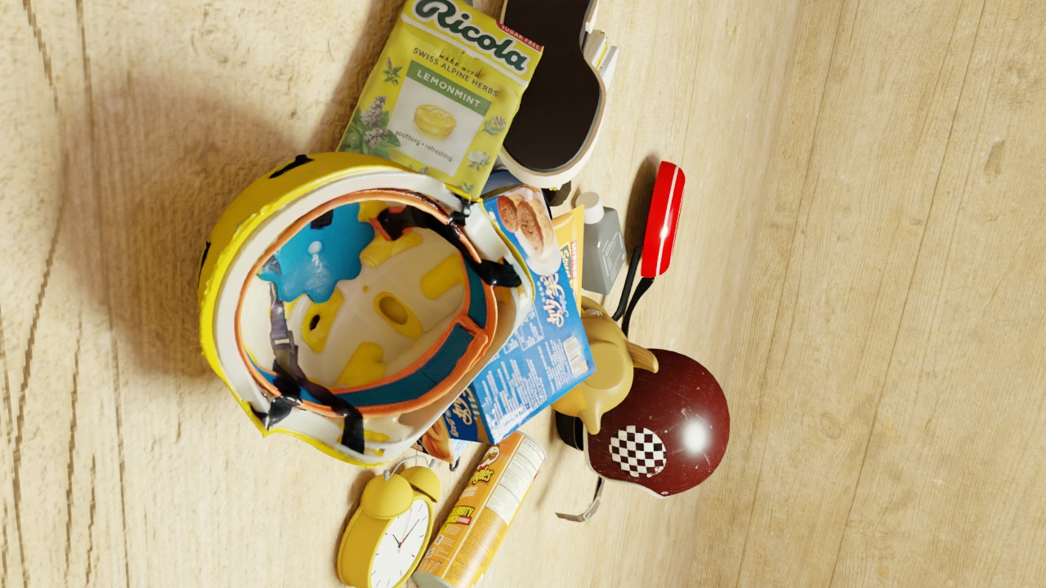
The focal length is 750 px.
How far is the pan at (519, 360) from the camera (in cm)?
82.7
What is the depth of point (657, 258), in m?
1.335
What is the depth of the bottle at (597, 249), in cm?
111.8
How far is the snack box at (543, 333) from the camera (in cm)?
70.7
